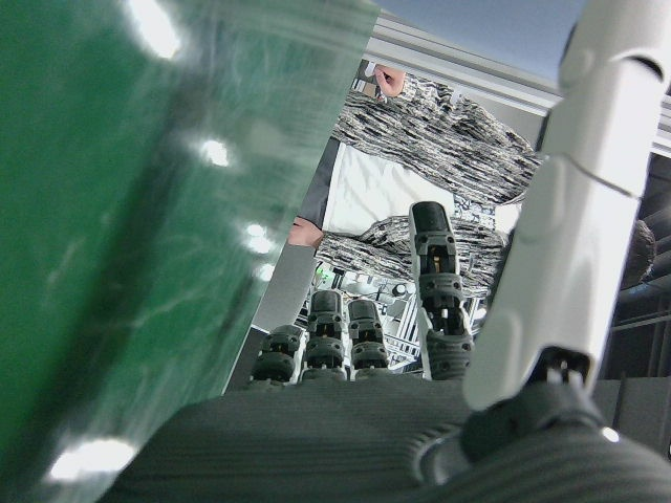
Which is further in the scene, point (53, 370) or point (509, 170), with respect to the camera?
point (509, 170)

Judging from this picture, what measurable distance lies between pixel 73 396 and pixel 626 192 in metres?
0.106

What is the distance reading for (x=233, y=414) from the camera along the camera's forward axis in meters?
0.095

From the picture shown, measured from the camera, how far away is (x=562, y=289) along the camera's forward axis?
0.253ft

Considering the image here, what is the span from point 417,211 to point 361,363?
0.246 ft

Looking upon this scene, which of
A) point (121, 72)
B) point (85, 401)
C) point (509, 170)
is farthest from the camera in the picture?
point (509, 170)

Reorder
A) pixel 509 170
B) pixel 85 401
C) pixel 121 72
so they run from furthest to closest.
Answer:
pixel 509 170 > pixel 85 401 > pixel 121 72

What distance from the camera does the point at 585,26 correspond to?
0.273 ft

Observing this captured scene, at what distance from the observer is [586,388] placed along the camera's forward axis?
7.8cm

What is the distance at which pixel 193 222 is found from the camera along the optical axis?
4.78 inches

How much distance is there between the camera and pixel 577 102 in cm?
8.1

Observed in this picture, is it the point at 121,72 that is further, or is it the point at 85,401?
the point at 85,401

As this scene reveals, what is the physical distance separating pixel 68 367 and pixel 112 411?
3.5cm

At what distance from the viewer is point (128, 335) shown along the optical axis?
0.110m

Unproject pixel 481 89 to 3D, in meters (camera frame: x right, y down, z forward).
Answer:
(0.175, -0.200, 0.586)

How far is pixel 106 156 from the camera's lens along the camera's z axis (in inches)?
2.88

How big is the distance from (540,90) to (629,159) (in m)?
0.570

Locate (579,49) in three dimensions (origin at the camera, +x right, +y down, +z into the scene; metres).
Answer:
(0.042, -0.035, 0.083)

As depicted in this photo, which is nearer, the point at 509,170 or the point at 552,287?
the point at 552,287

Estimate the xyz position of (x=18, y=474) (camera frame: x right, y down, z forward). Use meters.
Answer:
(-0.057, 0.039, 0.086)

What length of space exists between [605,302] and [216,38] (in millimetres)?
83

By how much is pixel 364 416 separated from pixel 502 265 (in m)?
0.039

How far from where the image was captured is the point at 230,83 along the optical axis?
0.107 m
